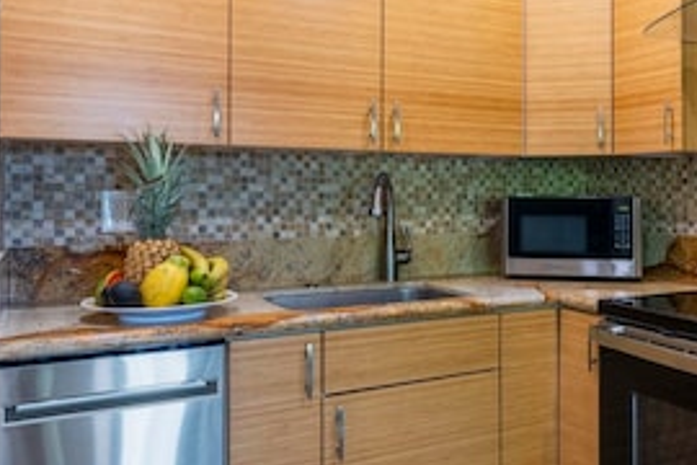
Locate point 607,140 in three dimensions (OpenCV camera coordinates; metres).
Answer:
(0.88, -0.31, 2.33)

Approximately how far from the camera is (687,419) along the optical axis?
5.46ft

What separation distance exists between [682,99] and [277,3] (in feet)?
4.09

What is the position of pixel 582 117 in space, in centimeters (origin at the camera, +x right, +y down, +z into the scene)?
(80, -39, 237)

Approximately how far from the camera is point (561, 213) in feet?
7.90

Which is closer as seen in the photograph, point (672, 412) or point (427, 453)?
point (672, 412)

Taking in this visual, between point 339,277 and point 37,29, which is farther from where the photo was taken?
point 339,277

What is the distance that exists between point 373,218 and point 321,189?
0.69ft

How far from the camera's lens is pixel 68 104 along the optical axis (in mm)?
1953

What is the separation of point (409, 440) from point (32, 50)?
1375 mm

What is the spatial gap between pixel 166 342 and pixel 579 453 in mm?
1196

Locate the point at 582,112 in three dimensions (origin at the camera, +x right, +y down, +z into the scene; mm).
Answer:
(802, -410, 2365)

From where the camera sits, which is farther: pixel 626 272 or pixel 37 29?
pixel 626 272

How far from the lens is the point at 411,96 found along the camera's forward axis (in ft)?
7.48

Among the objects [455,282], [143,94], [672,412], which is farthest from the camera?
[455,282]

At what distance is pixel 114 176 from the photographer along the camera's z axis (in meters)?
2.28

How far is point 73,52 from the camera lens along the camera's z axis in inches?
76.7

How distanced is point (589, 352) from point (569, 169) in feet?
3.34

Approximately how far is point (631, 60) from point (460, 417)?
1246mm

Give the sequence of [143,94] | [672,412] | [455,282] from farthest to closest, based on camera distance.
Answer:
[455,282] → [143,94] → [672,412]

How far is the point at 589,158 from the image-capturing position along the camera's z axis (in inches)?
111

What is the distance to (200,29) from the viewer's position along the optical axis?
2.05m

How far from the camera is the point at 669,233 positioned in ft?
8.26
